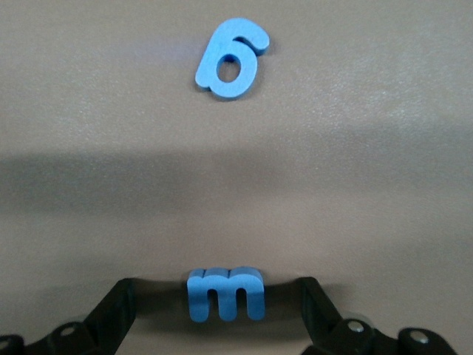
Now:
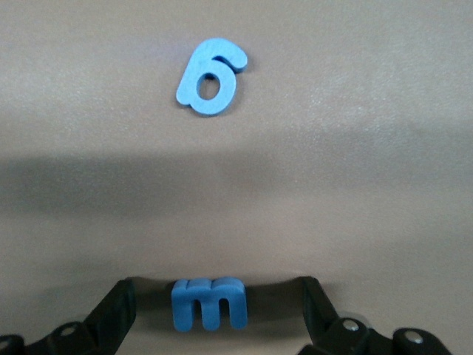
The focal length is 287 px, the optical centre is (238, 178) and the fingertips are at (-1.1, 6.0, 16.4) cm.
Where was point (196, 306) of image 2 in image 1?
[212, 296]
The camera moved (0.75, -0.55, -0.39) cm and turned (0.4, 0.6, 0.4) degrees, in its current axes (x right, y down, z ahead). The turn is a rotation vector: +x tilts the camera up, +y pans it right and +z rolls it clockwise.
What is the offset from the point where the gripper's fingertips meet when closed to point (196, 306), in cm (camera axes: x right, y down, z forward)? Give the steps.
Same point in image 1: (212, 296)
Lens distortion: small
With the camera's turn undone = (212, 296) rotated by (-0.4, -0.6, -0.4) degrees = (210, 299)
Shift in x = 210 - 196 = 14 px
Pixels from centre = 210 - 238 = -28 px
Depth = (focal length * move right - pixels from centre * move ahead) / shift = (287 * 0.75 - (-28) * (-0.39)) / 14 = (215.25 - 10.92) / 14 = 204.33 / 14 = 14.6 cm
Right of the camera = (x - centre x) * depth / focal length = (196 - 238) * 14.6 / 287 = -2.1 cm
Down from the camera = (y - centre y) * depth / focal length = (306 - 178) * 14.6 / 287 = 6.5 cm
From the fingertips = (right, down, depth) - fingertips = (-2.1, 6.5, 14.6) - (-1.1, 6.0, 16.4) = (-1.0, 0.5, -1.8) cm
If I closed now, would that point be between the fingertips? yes
